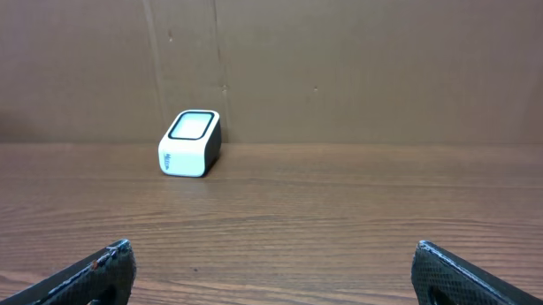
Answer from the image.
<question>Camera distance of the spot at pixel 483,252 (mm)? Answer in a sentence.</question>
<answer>The estimated depth of the spot at pixel 483,252 from the camera is 332 millimeters.</answer>
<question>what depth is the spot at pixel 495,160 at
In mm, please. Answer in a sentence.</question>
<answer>Relative to the camera, the spot at pixel 495,160 sits at a depth of 536 millimeters.</answer>
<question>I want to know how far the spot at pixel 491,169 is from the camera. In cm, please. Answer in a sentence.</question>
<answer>Measured from the camera, the spot at pixel 491,169 is 51 centimeters away.</answer>
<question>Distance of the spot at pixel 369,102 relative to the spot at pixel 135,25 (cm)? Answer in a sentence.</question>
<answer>A string stretched from the spot at pixel 135,25 to the spot at pixel 369,102 would measure 50 centimeters.</answer>
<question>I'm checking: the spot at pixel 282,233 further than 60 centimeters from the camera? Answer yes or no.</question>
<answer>no</answer>
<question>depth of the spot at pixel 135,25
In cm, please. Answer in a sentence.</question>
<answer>The spot at pixel 135,25 lies at roughly 58 centimeters from the camera.</answer>
